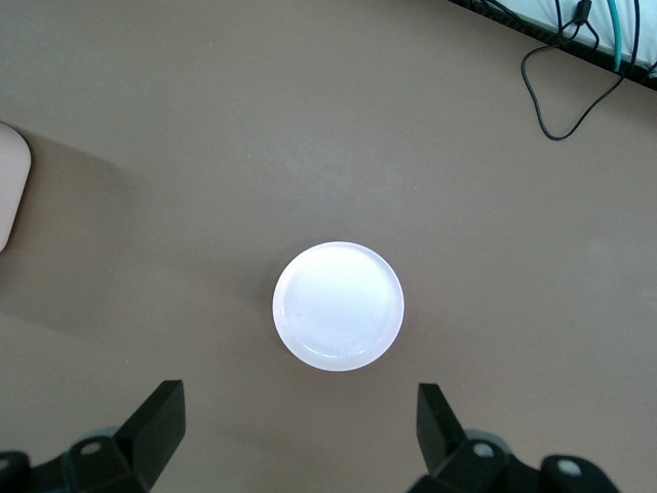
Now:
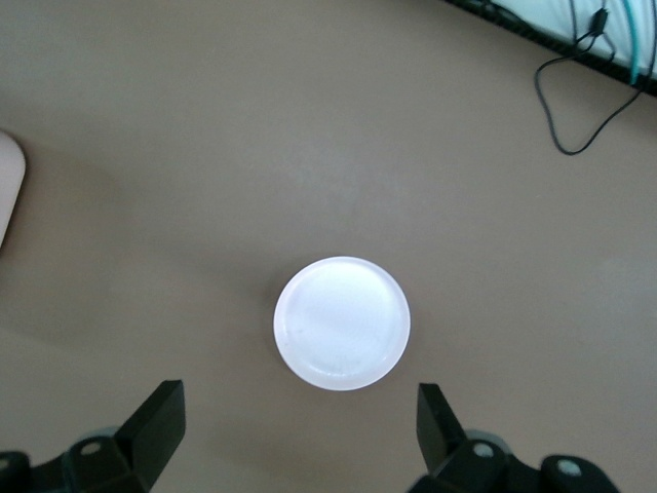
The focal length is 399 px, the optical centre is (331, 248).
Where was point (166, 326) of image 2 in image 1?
[169, 312]
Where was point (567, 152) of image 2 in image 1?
[553, 137]
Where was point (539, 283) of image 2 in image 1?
[529, 265]
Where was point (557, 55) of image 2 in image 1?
[543, 44]
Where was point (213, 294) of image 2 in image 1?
[213, 280]
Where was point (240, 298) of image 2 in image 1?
[240, 284]
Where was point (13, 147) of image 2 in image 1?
[19, 141]
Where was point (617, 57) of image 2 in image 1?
[601, 44]
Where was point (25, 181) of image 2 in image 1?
[31, 174]
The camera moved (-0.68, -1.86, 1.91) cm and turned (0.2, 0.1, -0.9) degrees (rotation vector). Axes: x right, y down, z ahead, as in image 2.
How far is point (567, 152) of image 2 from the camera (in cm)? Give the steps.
Same point in image 1: (553, 137)
Lens distortion: small
With the camera's turn undone = (553, 137) rotated by (-0.2, -0.1, 0.9) degrees = (554, 142)
Disparity in x = 554 - 567 = -13 px
Pixels from centre = 554 - 331 = 223 px
Depth = (focal length · move right - pixels from centre · move ahead) / disparity = (399 · (-0.68) - 223 · 1.91) / (-13) = (-271.32 - 425.93) / (-13) = -697.25 / (-13) = 53.6 cm
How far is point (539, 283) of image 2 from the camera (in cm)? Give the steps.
Same point in image 1: (529, 265)
Lens distortion: small
With the camera's turn undone = (529, 265) rotated by (-0.2, -0.1, 0.9) degrees = (528, 269)
Disparity in y = 269 - 283 = -14 px
Pixels from centre = 269 - 248 = 21 px
Depth = (focal length · move down - pixels from centre · move ahead) / disparity = (399 · (-1.86) - 21 · 1.91) / (-14) = (-742.14 - 40.11) / (-14) = -782.25 / (-14) = 55.9 cm
